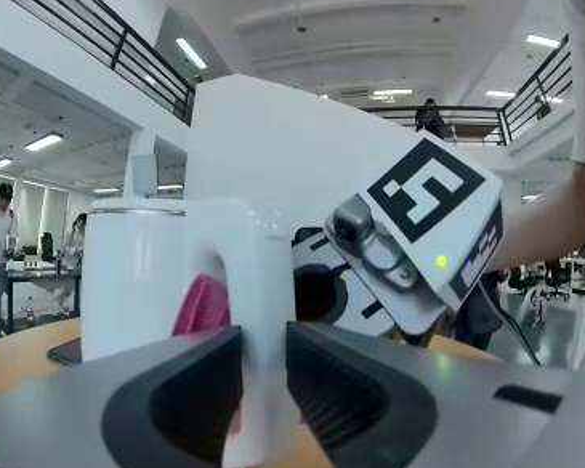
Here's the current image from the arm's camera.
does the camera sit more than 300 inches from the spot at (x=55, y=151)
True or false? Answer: False.
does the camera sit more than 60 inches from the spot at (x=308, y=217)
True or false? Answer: True.
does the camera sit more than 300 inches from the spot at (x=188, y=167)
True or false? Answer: False.
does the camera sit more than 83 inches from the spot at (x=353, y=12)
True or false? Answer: True.
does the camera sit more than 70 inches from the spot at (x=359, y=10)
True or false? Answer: True.
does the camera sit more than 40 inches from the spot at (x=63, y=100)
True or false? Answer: True.
